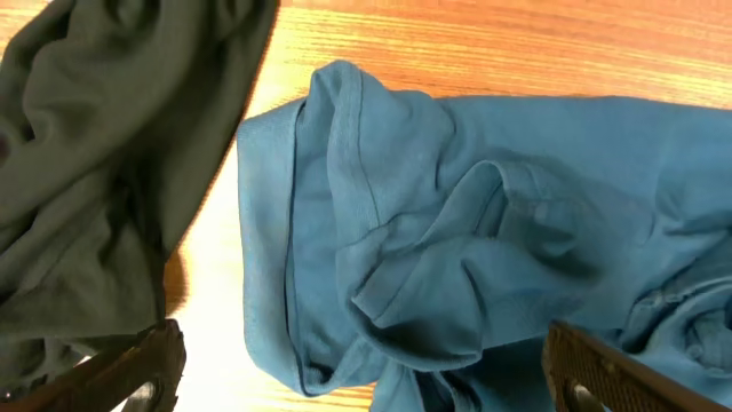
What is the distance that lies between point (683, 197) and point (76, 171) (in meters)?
0.392

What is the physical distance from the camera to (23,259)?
20.3cm

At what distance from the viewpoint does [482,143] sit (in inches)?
9.87

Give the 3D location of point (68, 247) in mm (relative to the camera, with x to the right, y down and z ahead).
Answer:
(-169, 23, 208)

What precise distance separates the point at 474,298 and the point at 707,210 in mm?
203

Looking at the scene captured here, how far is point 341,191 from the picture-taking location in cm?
21.8

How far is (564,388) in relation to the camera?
0.085 meters

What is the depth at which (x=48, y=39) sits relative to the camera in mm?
206

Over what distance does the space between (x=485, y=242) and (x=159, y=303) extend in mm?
204

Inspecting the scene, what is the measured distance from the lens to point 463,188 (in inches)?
9.36

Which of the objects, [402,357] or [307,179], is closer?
[402,357]

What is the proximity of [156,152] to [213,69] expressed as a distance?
0.064 meters

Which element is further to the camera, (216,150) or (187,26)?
(216,150)

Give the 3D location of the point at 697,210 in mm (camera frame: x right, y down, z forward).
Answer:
(241, 2, 268)

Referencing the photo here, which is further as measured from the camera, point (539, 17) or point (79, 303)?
point (539, 17)

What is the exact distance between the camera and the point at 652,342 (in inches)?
10.19

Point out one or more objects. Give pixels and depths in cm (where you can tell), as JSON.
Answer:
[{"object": "tabletop", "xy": [516, 46], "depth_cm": 25.3}, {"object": "dark garment", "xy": [93, 172], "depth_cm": 20.0}, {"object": "blue shirt", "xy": [480, 229]}]

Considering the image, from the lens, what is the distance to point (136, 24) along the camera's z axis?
0.201 metres
